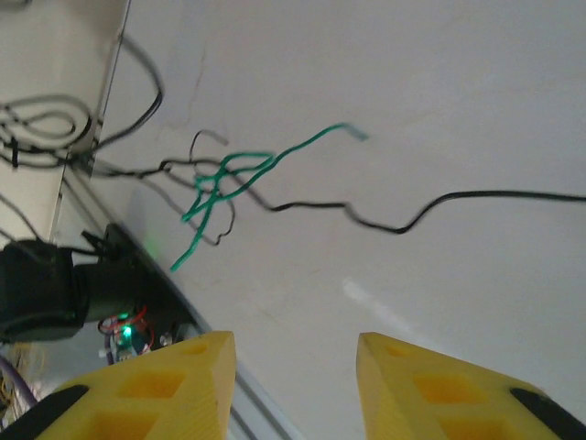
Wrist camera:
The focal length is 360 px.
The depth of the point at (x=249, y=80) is 0.304 m.
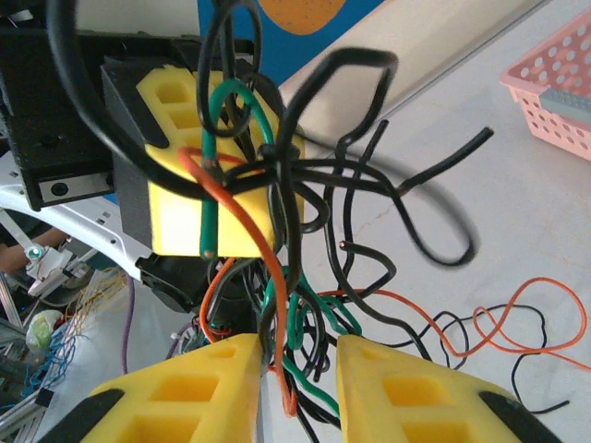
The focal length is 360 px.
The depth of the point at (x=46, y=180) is 0.133 m.
